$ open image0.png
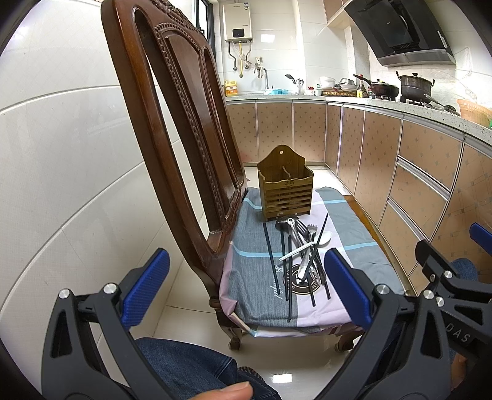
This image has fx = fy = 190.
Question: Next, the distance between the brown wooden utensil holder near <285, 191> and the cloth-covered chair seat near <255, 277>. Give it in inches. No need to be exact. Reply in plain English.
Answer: In the real scene, the brown wooden utensil holder near <285, 191> and the cloth-covered chair seat near <255, 277> are separated by 9 inches, point to point.

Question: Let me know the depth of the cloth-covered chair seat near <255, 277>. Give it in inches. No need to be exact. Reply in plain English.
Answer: The cloth-covered chair seat near <255, 277> is at a depth of 14 inches.

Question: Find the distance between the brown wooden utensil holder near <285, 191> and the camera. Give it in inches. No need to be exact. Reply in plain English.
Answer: The distance from the camera to the brown wooden utensil holder near <285, 191> comes out to 19 inches.

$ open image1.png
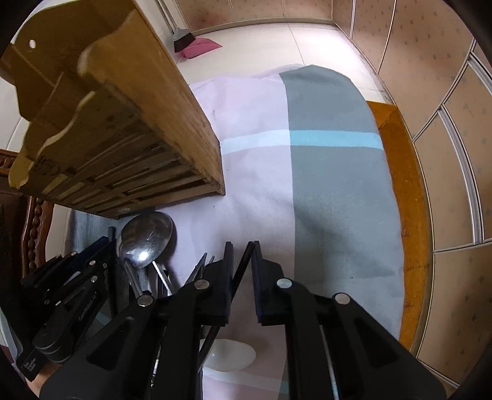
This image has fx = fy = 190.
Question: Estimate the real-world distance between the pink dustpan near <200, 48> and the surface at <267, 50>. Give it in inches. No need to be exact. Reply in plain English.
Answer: The real-world distance between the pink dustpan near <200, 48> and the surface at <267, 50> is approximately 18 inches.

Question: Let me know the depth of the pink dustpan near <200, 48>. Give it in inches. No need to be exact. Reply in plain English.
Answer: The distance from the camera to the pink dustpan near <200, 48> is 36 inches.

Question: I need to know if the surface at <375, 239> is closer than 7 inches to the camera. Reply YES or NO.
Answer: YES.

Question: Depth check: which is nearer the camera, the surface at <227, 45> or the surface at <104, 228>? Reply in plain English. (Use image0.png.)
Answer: Depth-wise, of the surface at <227, 45> and the surface at <104, 228>, the nearer is the surface at <104, 228>.

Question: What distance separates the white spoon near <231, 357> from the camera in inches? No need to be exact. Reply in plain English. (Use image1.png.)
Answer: The estimated depth of the white spoon near <231, 357> from the camera is 4 inches.

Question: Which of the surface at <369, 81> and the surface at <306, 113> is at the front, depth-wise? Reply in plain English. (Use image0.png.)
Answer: From the camera's viewpoint, the closer of the surface at <369, 81> and the surface at <306, 113> is the surface at <369, 81>.

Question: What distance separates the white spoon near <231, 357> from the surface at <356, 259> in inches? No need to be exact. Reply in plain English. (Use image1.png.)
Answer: Between the white spoon near <231, 357> and the surface at <356, 259>, the distance is 4 inches.

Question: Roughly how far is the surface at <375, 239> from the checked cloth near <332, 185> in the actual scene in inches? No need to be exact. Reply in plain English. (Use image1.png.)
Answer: The distance from the surface at <375, 239> to the checked cloth near <332, 185> is 2 inches.

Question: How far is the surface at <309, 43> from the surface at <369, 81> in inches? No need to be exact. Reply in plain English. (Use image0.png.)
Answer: From the surface at <309, 43> to the surface at <369, 81> it is 38 inches.

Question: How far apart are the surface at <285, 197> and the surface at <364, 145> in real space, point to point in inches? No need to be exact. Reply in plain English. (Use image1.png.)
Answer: The straight-line distance between the surface at <285, 197> and the surface at <364, 145> is 3 inches.

